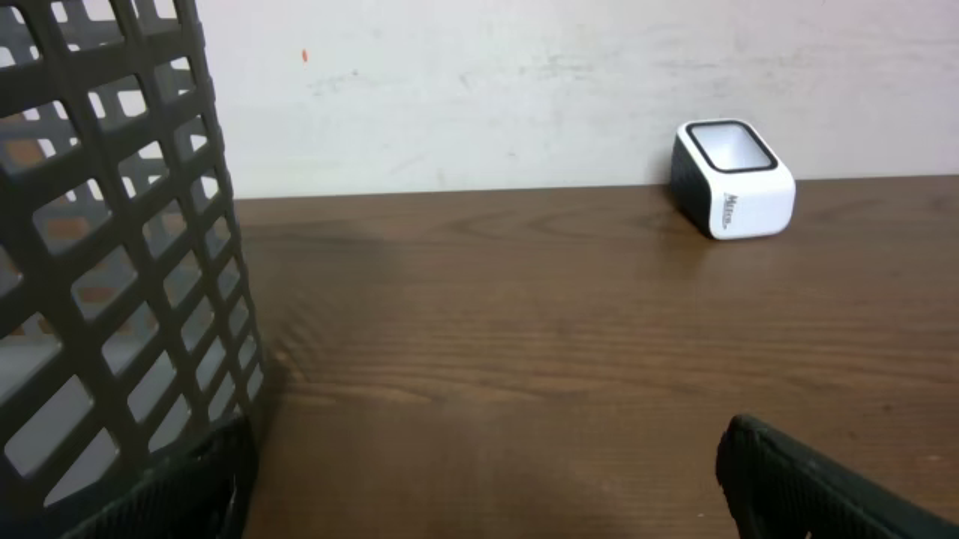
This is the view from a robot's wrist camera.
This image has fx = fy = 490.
the white barcode scanner at (731, 178) observed depth: 45.3 cm
the white barcode scanner at (731, 178) est. width: 12.2 cm
